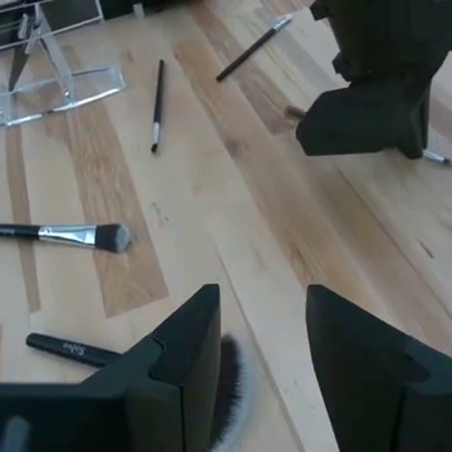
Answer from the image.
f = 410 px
Would pulling the makeup brush at pixel 107,237 toward the thin dark brush handle at pixel 258,44 mean dragging it to the right in the image?
=> yes
Would the camera flash's light be weaker by the time it reached the makeup brush at pixel 107,237 than at the thin dark brush handle at pixel 258,44?
=> no
Does moving the makeup brush at pixel 107,237 leftward, as the camera sees it, eat into the gap between it and the thin dark brush handle at pixel 258,44?
=> no
